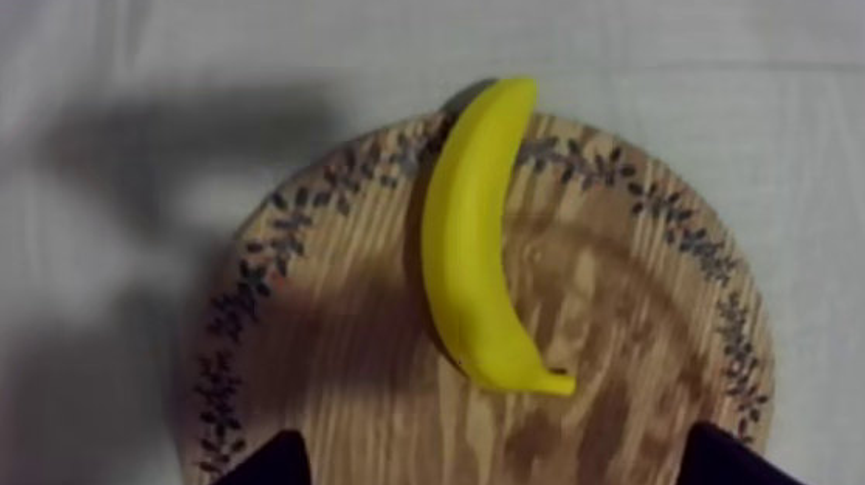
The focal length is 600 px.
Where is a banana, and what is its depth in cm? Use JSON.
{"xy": [476, 262], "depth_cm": 27.6}
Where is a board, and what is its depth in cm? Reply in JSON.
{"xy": [613, 448], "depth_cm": 32.9}
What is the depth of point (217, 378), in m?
0.29
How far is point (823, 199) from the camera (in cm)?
36.5
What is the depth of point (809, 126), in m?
0.36
